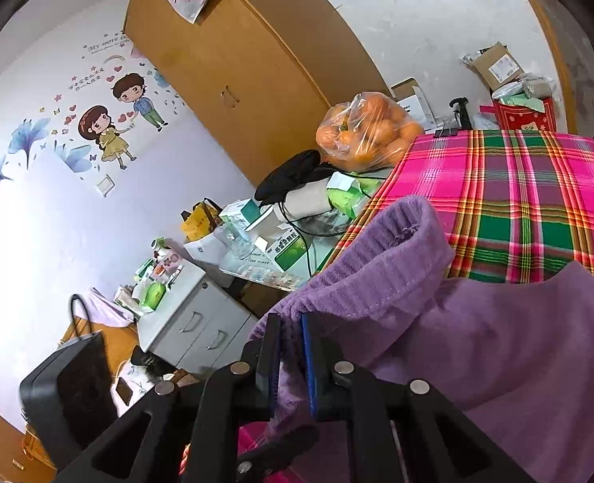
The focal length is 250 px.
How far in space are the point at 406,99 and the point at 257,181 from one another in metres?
0.976

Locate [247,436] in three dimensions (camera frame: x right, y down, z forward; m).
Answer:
(-0.048, 0.192, 0.184)

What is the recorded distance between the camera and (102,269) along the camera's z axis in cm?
99.6

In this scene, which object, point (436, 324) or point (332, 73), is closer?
point (436, 324)

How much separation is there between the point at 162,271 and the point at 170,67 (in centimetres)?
112.4

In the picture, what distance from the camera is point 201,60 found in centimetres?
85.5

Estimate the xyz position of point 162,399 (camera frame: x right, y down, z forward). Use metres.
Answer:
(-0.042, 0.049, 0.057)

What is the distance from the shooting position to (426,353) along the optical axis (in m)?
0.142

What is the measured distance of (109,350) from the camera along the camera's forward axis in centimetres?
83.4

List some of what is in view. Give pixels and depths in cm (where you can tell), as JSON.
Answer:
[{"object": "green-and-white box", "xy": [284, 246], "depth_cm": 55.5}, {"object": "wall sticker", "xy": [106, 45]}, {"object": "cardboard box", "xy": [498, 67]}]

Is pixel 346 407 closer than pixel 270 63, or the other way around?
pixel 346 407

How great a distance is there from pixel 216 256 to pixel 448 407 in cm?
113.0

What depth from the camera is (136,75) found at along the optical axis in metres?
0.988

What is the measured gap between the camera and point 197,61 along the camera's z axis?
2.851 ft

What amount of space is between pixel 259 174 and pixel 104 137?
3.155ft

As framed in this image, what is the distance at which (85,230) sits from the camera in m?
0.928

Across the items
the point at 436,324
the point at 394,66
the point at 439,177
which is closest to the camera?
the point at 436,324

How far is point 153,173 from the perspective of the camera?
1157mm
